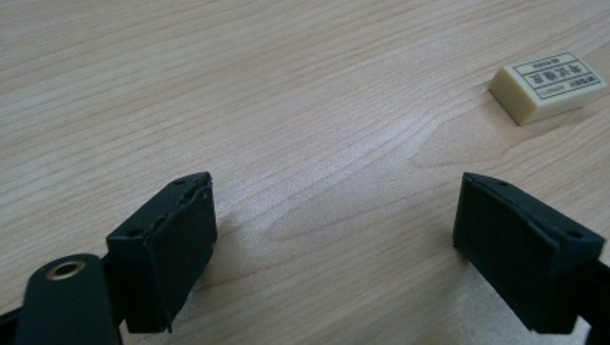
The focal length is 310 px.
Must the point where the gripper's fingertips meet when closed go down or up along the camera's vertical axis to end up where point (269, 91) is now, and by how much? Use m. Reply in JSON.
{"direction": "up", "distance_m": 0.042}

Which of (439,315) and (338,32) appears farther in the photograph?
(338,32)

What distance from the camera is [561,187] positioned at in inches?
4.41

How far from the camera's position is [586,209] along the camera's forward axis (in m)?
0.108

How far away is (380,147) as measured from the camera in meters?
0.120

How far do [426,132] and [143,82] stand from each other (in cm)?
12.2

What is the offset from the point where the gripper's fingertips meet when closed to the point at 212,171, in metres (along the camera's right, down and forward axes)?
(-0.044, -0.008, 0.001)

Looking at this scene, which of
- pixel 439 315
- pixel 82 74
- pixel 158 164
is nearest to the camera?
pixel 439 315

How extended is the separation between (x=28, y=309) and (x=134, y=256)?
16mm

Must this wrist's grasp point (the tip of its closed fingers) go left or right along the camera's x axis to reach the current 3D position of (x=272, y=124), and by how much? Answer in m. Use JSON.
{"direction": "left", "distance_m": 0.023}

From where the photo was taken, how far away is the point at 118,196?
110 mm

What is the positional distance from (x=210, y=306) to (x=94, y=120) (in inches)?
3.55

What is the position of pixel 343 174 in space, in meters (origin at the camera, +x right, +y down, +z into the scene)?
(0.014, 0.001, 0.114)

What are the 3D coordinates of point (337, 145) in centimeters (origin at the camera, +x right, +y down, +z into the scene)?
(1.2, -1.0, 12.0)

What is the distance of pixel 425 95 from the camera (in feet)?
0.433

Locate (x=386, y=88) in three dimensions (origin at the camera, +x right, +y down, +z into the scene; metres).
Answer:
(0.035, -0.036, 0.134)

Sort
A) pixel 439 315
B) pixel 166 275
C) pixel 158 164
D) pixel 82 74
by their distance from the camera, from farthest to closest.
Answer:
1. pixel 82 74
2. pixel 158 164
3. pixel 439 315
4. pixel 166 275

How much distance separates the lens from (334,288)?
0.096 meters

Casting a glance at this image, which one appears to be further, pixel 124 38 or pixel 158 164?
pixel 124 38

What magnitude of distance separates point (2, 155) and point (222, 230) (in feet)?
0.301

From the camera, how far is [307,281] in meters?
0.097

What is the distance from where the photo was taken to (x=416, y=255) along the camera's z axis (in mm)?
101

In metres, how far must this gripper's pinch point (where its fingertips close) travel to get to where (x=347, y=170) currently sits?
0.010

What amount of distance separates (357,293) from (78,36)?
171mm

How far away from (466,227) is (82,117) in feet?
0.480

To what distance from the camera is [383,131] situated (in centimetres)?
12.3

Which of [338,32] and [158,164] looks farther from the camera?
[338,32]
